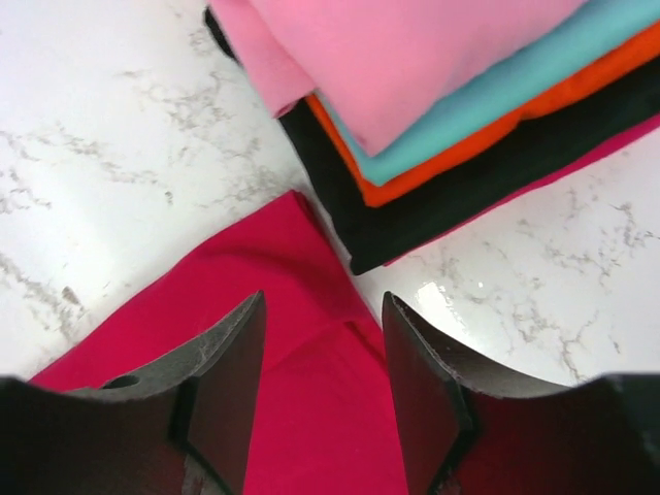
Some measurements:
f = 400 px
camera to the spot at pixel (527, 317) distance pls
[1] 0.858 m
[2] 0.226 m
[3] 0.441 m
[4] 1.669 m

[2] 0.226 m

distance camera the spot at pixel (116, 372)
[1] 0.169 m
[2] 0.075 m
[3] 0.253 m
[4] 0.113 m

[3] 0.253 m

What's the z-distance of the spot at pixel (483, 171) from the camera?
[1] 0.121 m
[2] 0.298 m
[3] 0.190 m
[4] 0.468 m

[3] 0.190 m

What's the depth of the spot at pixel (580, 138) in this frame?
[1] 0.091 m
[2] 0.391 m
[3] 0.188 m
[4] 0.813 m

[3] 0.188 m

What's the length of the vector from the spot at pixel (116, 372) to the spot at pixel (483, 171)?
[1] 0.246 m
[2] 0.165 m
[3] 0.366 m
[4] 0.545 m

[1] 0.246 m

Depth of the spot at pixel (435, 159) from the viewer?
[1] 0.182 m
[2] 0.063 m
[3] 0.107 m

[1] 0.182 m

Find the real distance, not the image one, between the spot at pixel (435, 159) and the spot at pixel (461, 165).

0.017 m

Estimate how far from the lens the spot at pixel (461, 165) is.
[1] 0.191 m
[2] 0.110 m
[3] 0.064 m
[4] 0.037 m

[1] 0.191 m

